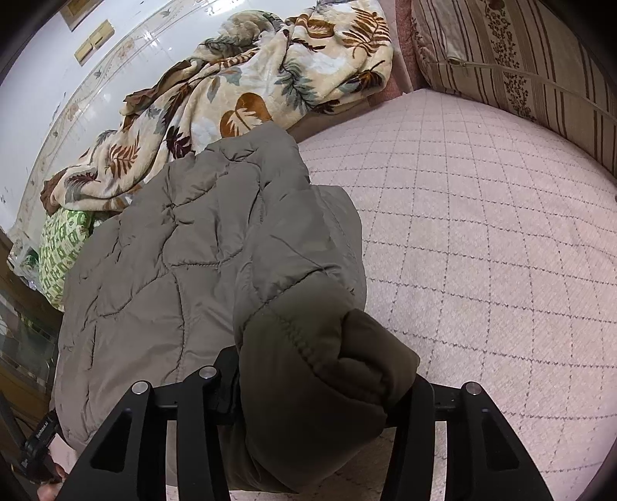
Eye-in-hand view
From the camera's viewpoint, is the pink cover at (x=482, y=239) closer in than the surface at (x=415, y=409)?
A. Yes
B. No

B.

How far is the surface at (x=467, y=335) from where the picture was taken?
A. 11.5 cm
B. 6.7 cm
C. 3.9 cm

A.

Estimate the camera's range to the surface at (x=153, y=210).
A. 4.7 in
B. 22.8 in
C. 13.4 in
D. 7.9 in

D.

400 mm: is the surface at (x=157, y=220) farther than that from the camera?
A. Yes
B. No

B.

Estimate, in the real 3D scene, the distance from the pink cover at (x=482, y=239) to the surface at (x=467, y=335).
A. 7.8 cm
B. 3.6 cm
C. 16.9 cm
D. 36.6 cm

A.

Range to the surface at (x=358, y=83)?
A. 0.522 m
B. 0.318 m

B.

